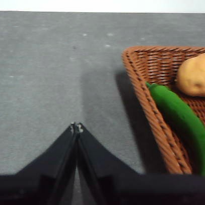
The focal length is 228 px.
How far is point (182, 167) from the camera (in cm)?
19.6
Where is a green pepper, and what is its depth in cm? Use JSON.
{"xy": [183, 122], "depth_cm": 26.2}
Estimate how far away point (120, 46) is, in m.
0.527
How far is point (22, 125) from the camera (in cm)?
30.0
